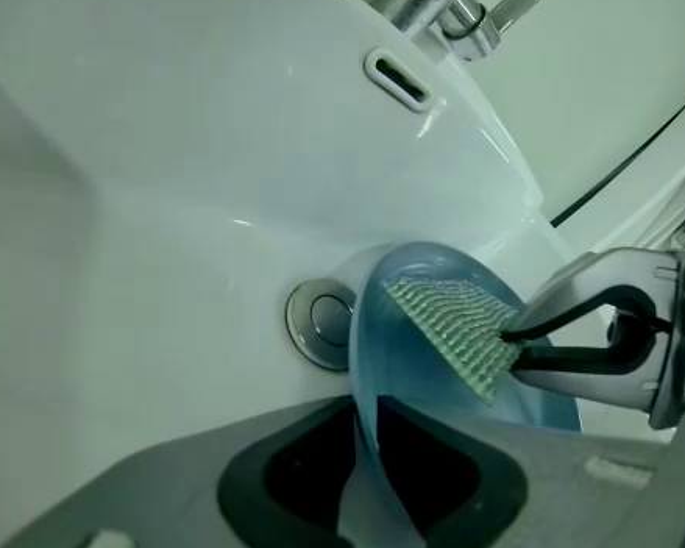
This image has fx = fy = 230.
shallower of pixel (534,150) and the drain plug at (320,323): drain plug at (320,323)
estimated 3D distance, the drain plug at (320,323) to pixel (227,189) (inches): 3.6
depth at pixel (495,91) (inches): 9.0
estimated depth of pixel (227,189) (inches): 4.9
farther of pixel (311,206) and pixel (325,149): pixel (311,206)
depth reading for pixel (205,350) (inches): 3.6
